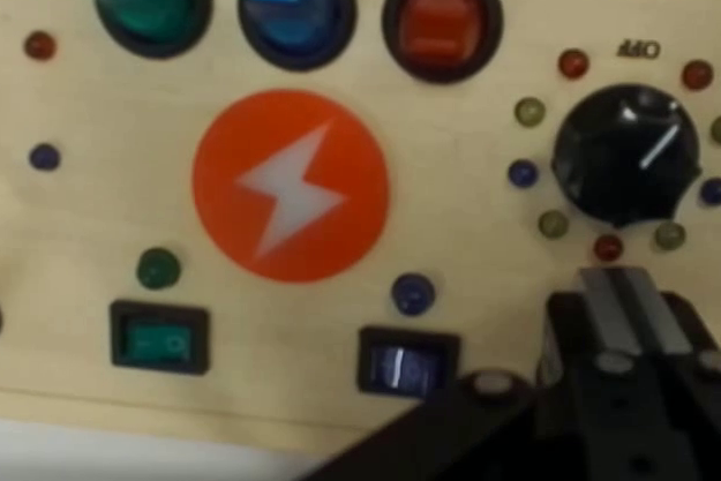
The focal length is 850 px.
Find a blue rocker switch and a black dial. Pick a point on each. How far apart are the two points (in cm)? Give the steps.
Blue rocker switch: at (407, 367), depth ≈ 17.7 cm
Black dial: at (626, 153), depth ≈ 15.3 cm
Gap in the image plane ≈ 5.9 cm
Depth gap = 17.7 − 15.3 = 2.4 cm
Distance = √(gap in the image plane² + depth gap²) = √(5.9² + 2.4²) = 6.4 cm
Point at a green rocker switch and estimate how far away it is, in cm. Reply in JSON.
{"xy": [159, 337], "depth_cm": 18.0}
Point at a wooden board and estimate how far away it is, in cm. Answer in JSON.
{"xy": [465, 162], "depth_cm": 16.4}
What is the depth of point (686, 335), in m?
0.14
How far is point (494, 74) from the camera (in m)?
0.16
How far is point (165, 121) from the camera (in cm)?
16.8
